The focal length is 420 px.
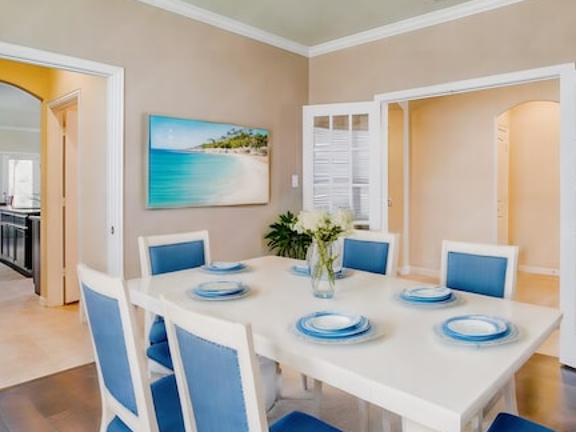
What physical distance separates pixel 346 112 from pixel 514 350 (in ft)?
10.4

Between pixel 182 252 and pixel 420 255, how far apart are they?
417cm

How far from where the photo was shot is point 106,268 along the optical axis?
3600mm

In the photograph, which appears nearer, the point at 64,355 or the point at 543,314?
the point at 543,314

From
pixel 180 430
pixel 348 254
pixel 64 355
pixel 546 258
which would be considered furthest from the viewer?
pixel 546 258

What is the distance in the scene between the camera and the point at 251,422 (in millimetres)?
1029

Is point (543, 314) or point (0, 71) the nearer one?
point (543, 314)

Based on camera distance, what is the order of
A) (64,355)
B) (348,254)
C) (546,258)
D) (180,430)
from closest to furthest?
(180,430) → (348,254) → (64,355) → (546,258)

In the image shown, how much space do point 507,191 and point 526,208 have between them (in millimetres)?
422

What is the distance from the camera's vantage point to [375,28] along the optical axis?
377cm

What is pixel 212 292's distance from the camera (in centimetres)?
183

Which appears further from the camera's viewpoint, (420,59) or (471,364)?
(420,59)

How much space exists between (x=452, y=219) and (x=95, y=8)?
4749mm

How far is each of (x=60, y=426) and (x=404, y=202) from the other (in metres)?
4.61

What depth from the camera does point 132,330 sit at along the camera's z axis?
1.30 m

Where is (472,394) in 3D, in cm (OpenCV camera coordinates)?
(44, 42, 100)

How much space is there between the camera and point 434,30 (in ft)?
11.3

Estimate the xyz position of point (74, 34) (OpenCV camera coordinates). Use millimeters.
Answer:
(-1431, -1229, 2856)

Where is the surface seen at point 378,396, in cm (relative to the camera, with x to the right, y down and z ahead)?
(23, 45, 107)

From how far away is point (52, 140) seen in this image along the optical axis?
4406 mm

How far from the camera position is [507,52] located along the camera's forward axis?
303 centimetres

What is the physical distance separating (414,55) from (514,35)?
0.84 metres

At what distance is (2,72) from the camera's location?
401cm
